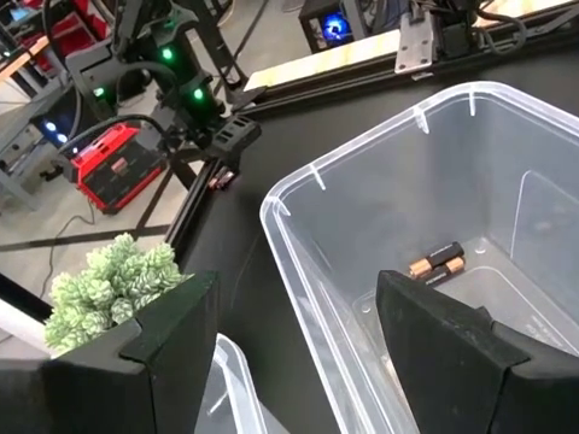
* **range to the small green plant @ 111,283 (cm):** 34.2
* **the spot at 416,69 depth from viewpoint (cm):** 58.7
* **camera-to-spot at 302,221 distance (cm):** 30.8
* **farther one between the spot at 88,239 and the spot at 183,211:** spot at 88,239
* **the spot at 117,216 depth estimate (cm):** 233.1
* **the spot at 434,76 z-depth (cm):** 58.7
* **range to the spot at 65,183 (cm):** 302.3
